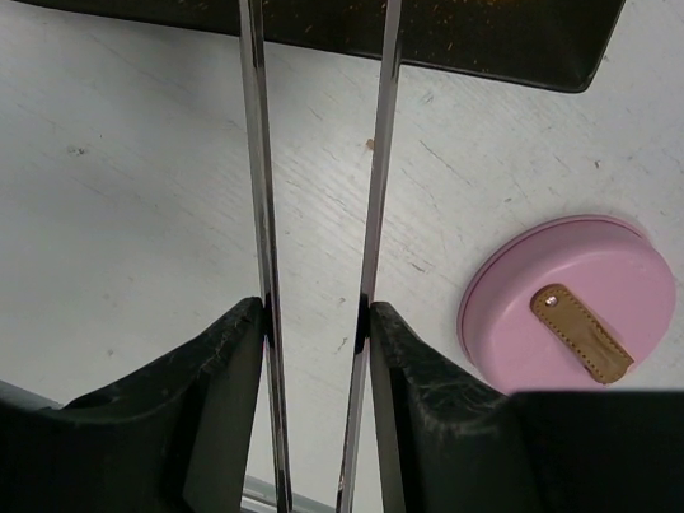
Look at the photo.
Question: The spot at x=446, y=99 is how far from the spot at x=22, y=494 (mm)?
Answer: 199mm

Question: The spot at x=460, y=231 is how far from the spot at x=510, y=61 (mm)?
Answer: 85mm

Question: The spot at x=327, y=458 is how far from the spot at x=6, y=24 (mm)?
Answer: 275mm

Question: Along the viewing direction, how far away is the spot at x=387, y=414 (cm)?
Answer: 9.5cm from the camera.

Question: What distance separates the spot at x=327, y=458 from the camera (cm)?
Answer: The camera is 31.4cm from the spot at x=327, y=458.

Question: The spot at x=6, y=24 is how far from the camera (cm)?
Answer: The spot at x=6, y=24 sits about 17.2cm away.

